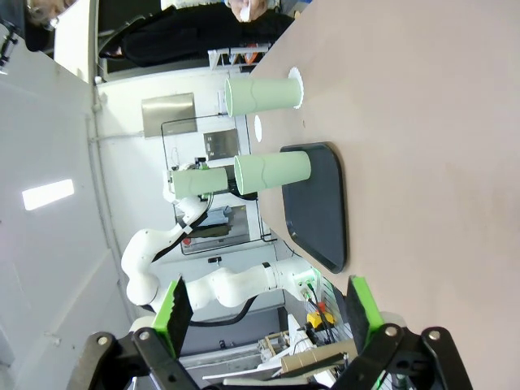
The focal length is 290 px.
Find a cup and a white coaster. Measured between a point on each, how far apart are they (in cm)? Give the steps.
Cup: at (258, 172), depth ≈ 60.4 cm
White coaster: at (295, 73), depth ≈ 61.9 cm
Difference across the image ≈ 24.5 cm
Depth difference = 61.9 - 60.4 = 1.5 cm
Total distance = √(difference across the image² + depth difference²) = √(24.5² + 1.5²) = 24.5 cm
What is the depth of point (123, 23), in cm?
349.2
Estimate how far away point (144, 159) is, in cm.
403.3
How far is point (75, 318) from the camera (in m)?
2.447
